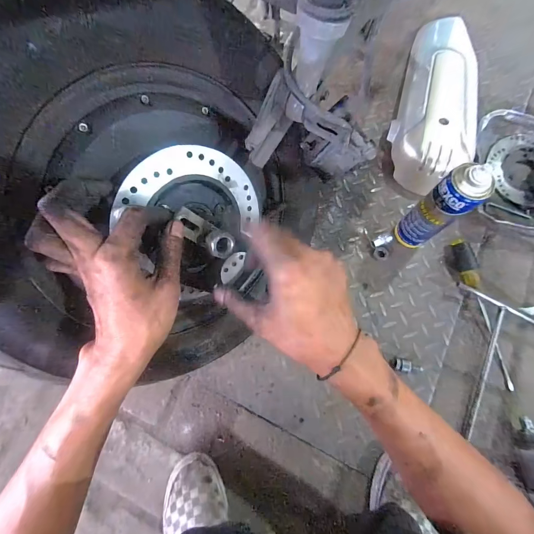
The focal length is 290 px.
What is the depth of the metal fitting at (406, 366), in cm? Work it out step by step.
Endpoints: (390, 360), (422, 371)
True size ≈ 6.1 cm
Size in the image = √((422 - 390)² + (371 - 360)²) = 34 px
Distance = focal length × true size / size in the image = 290 × 6.1 / 34 = 52.0 cm
